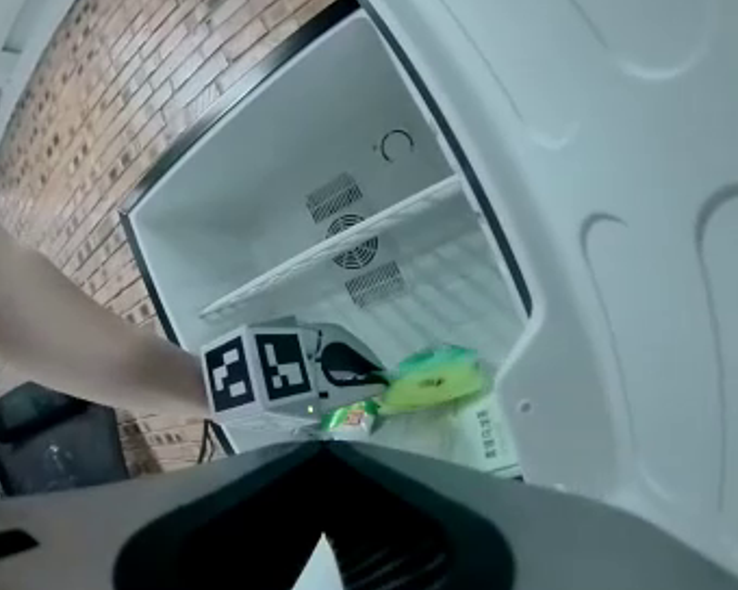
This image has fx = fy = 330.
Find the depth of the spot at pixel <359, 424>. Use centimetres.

That's 42.3 cm.

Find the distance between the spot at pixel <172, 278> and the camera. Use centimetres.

It's about 37.9 cm away.

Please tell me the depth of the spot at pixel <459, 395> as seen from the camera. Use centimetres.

The depth is 37.1 cm.

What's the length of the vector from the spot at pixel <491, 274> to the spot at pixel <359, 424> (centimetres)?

Looks like 26.2 cm.

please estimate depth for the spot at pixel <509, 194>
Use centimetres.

About 15.3 cm.

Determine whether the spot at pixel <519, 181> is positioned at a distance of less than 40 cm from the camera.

yep

